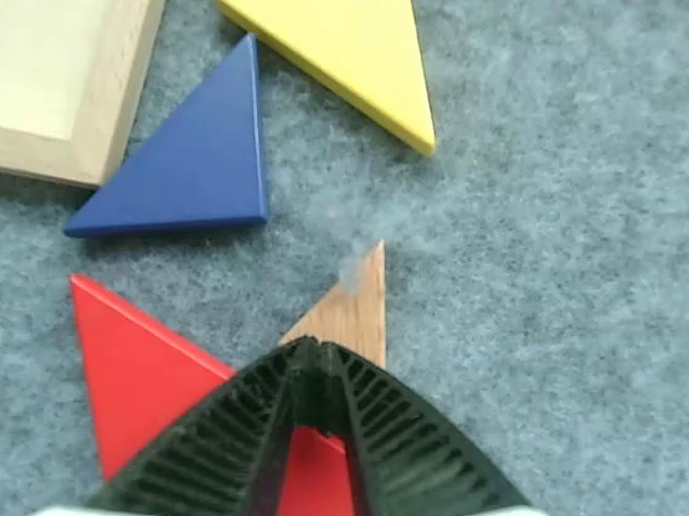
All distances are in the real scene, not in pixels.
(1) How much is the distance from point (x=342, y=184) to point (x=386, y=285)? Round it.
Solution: 3 centimetres
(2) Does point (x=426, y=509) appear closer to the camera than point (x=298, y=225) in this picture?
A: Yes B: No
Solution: A
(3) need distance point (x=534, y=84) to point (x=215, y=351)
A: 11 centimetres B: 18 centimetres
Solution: A
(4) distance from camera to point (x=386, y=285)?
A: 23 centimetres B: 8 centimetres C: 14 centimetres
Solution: C
